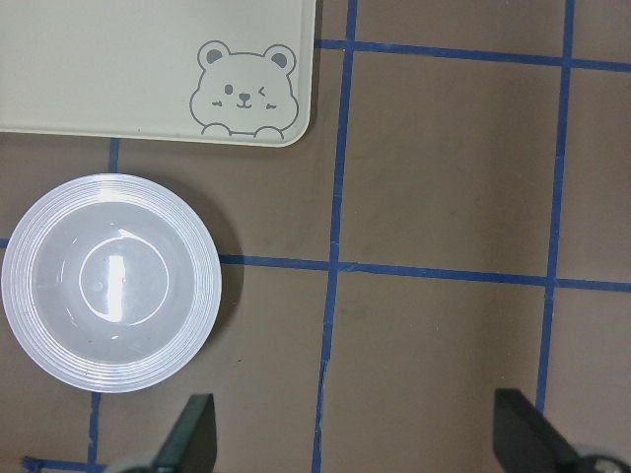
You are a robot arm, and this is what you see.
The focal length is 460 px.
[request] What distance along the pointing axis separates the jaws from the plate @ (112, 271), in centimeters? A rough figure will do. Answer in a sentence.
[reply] Along the tool axis, the plate @ (112, 271) sits beyond the tool tip by 33 cm.
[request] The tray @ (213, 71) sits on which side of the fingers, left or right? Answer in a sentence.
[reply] To reach the tray @ (213, 71), the hand has to go left.
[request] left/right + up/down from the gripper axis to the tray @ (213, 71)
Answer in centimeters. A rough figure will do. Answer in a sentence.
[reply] Aligning the claw with the tray @ (213, 71) in the end effector's frame takes 12 cm to the left and 20 cm up.
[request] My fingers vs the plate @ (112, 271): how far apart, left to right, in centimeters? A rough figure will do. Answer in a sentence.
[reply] Compared with the fingertips, the plate @ (112, 271) sits off to the side by 23 cm to the left.
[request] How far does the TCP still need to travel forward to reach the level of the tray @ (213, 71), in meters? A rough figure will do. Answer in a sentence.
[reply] The fingertips would come level with the tray @ (213, 71) after a forward move of 0.35 m.
